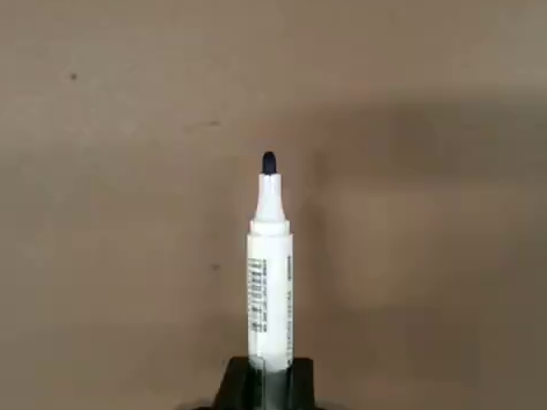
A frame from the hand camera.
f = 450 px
| far object point [205, 37] vs the marker at pixel [268, 266] | point [205, 37] |
| depth reading for point [537, 5] (centimeters) | 15.9 |
| 3D distance between point [530, 195] and point [516, 149] (centimeters) | 1.9 |
| point [460, 140] camera distance (centimeters) | 16.9 |
| point [462, 291] depth (centimeters) | 17.9 |
| true distance the marker at pixel [268, 266] to point [460, 140] (centimeters) | 9.1 |
| camera depth of point [20, 74] (centimeters) | 18.1 |
| point [530, 195] range from camera (centimeters) | 17.0 |
